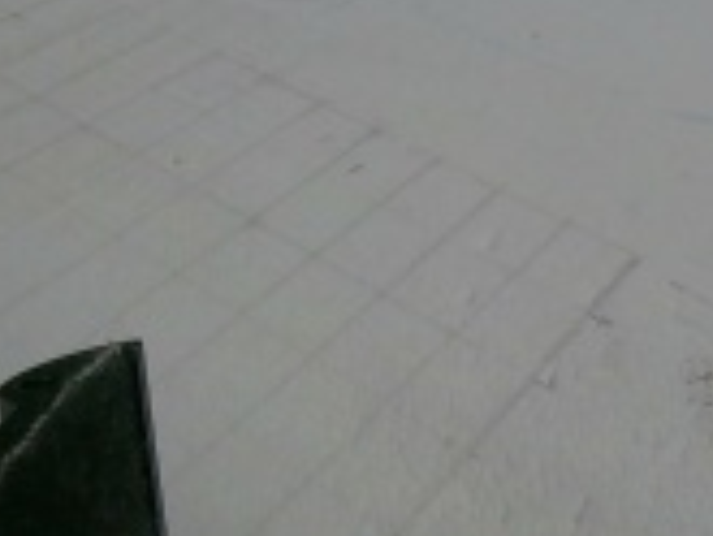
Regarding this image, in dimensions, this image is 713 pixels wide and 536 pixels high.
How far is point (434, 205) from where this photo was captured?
23.2 cm

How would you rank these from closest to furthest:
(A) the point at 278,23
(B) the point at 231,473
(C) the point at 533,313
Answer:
1. (B) the point at 231,473
2. (C) the point at 533,313
3. (A) the point at 278,23

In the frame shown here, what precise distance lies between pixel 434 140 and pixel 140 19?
103 mm

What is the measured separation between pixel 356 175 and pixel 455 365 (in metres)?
0.07

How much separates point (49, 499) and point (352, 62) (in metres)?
0.22

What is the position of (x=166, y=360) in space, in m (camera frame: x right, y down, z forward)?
(-0.038, 0.019, 0.195)

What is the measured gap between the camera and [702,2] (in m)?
0.31

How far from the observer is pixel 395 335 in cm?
20.0

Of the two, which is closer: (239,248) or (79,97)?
(239,248)

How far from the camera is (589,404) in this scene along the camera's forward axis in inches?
7.32

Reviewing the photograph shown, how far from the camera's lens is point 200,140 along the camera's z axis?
251mm

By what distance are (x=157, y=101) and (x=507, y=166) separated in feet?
0.31

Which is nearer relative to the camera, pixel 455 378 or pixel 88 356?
pixel 88 356

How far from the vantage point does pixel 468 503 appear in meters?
0.17

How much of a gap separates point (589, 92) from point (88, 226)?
142 millimetres

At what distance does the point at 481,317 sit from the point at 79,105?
0.417 feet

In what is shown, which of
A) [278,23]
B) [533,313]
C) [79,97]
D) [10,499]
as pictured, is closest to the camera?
[10,499]

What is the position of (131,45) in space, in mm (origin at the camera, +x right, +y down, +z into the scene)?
(-63, -63, 284)

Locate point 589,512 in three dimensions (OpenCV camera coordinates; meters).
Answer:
(0.043, 0.045, 0.167)

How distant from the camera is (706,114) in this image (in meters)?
0.26

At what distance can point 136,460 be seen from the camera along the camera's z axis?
0.317 ft

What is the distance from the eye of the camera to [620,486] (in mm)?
171

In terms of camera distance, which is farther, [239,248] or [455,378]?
[239,248]
